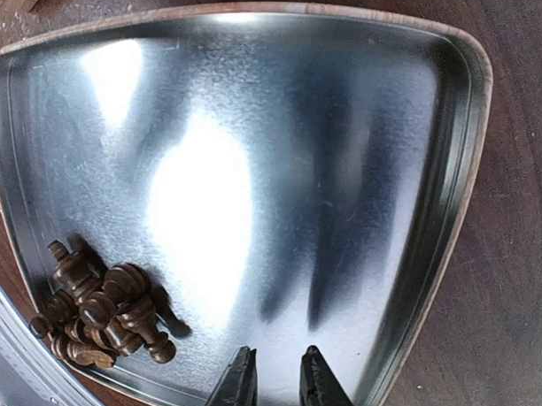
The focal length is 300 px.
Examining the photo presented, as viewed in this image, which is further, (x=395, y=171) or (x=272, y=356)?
(x=272, y=356)

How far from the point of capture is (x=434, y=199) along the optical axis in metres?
0.08

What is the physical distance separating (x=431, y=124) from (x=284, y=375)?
0.11 metres

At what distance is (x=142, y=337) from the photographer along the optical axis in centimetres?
10.4

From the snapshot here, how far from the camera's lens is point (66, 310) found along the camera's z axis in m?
0.12

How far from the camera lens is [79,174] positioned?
0.10 m

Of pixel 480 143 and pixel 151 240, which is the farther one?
pixel 151 240

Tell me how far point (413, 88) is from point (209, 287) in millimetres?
90

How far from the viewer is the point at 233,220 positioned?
9.1 centimetres

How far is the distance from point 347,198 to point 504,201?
0.05 metres

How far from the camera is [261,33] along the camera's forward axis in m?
0.07

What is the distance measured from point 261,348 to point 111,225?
0.245 ft

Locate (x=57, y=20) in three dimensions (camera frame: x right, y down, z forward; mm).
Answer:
(-80, -68, 78)

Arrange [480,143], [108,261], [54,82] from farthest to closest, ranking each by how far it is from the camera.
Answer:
[108,261]
[54,82]
[480,143]

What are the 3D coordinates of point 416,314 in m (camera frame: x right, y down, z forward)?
(0.048, 0.037, 0.088)

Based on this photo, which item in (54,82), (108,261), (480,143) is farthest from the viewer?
(108,261)

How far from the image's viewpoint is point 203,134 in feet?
0.27

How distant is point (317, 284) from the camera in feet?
0.31

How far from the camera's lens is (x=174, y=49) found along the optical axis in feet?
0.25

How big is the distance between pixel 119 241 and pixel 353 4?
110 millimetres

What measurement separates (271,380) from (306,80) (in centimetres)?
11.8

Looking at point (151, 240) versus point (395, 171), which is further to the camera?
point (151, 240)

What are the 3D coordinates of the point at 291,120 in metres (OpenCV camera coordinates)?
(0.005, -0.022, 0.077)
